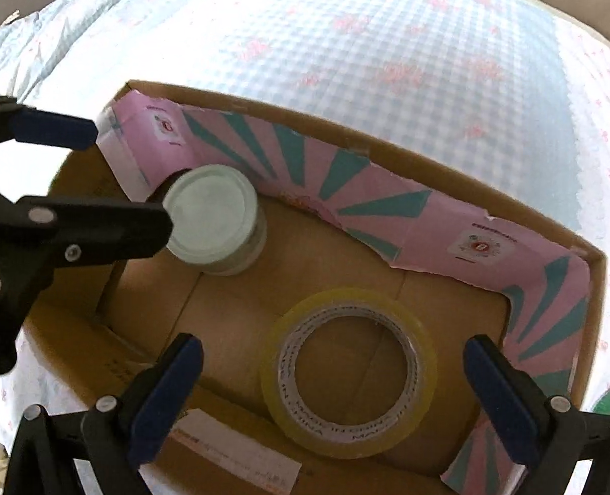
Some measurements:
[INFO] pixel x=333, y=246 distance to camera (mm): 203
[INFO] pixel x=237, y=372 camera depth (mm): 186
[INFO] pixel x=237, y=377 compared to pixel x=294, y=60, nearer: pixel x=237, y=377
[INFO] Euclidean pixel x=338, y=357–pixel x=223, y=289 (mm): 89
[INFO] pixel x=223, y=289 camera depth (mm): 205
